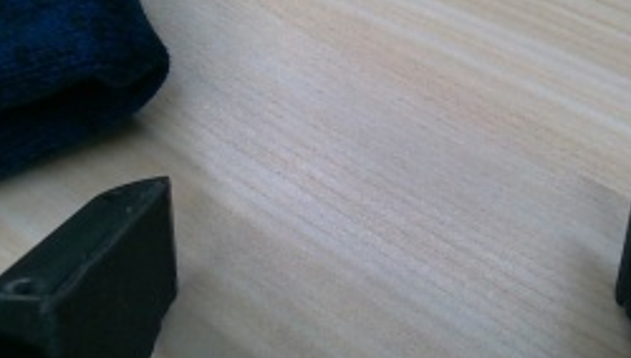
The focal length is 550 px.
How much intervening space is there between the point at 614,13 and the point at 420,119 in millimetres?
60

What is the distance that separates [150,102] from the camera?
12.5cm

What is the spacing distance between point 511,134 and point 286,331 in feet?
0.207

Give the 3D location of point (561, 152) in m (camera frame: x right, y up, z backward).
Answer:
(0.053, 0.006, -0.115)

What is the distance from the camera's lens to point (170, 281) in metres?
0.091

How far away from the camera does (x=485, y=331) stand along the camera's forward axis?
0.099m

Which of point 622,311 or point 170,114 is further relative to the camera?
point 170,114

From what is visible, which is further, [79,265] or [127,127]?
[127,127]

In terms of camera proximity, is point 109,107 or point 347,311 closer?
point 347,311

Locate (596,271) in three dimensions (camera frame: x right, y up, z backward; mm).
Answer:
(54, -18, -103)

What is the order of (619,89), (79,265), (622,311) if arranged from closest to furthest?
(79,265) → (622,311) → (619,89)

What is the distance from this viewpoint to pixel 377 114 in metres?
0.122

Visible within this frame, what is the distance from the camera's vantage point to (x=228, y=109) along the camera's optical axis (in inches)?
4.87

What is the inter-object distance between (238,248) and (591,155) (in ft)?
0.251

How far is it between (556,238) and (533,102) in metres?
0.033

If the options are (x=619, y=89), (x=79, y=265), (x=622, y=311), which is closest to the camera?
(x=79, y=265)

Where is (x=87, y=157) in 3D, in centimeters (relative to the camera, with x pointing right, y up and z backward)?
(-4.9, 0.5, -12.0)

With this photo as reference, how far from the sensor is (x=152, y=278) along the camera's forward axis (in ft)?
0.246

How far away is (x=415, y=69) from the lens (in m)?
0.127

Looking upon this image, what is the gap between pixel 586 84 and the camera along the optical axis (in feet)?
0.403

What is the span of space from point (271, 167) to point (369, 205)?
2.2 centimetres

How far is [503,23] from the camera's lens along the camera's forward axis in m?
0.132
